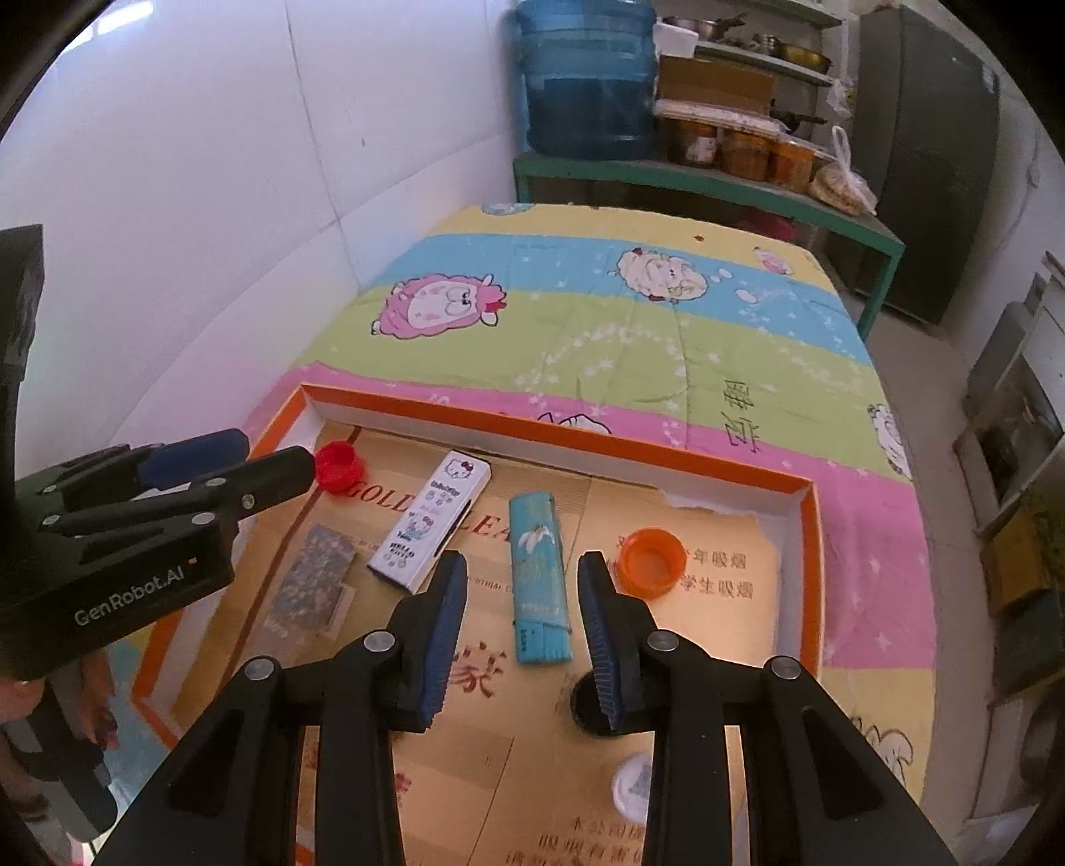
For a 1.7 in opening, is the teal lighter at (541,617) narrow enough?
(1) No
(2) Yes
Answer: 2
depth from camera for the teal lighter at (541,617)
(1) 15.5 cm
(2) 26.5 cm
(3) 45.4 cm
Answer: 1
